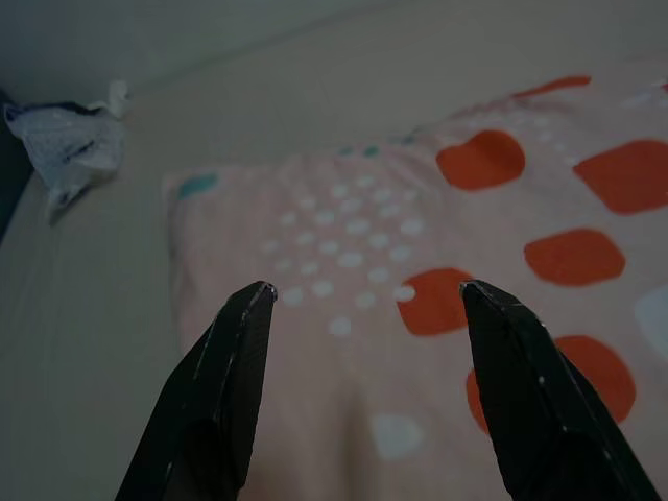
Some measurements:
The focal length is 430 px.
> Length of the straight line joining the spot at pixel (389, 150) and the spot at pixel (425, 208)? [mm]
85 millimetres
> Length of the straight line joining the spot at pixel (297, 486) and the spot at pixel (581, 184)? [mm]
248 millimetres
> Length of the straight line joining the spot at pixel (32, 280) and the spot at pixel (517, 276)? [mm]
644 millimetres
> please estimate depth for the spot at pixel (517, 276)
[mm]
247 millimetres
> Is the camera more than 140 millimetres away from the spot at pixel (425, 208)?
yes
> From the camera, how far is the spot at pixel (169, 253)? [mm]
359 millimetres
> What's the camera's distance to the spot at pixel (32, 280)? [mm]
606 millimetres
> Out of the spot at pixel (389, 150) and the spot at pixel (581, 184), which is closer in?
the spot at pixel (581, 184)
